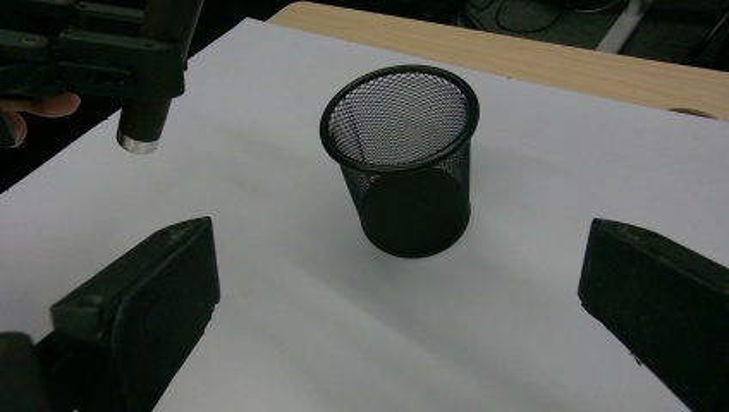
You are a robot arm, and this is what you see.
Input: Estimate how far from the lens the surface at (616, 45) is. Give it in metres.
Output: 1.271 m.
Input: I want to know how far the surface at (212, 177) is from the camera. Give it in metres.
Output: 0.357 m.
Input: Depth comparison between the surface at (88, 230) and the surface at (430, 193): which is farther?
Output: The surface at (88, 230).
Input: Let me know the depth of the surface at (459, 52). Give it in metres.
Output: 0.432 m.
Input: Tell me: the surface at (387, 390) or the surface at (516, 79), which is nearer the camera?
Output: The surface at (387, 390).
Input: Let me check the distance from the surface at (516, 79) to the surface at (88, 230). Give it in metres.
Output: 0.427 m.
